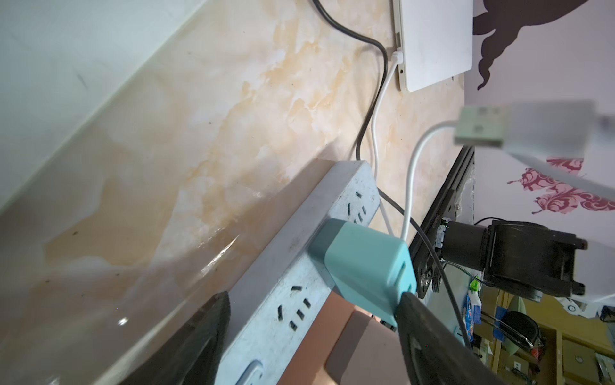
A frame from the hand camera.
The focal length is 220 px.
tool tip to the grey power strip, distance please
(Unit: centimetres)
2.3 cm.

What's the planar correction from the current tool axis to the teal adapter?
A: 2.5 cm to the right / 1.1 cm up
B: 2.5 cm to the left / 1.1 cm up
A

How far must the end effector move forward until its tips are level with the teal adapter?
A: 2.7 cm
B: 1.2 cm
B

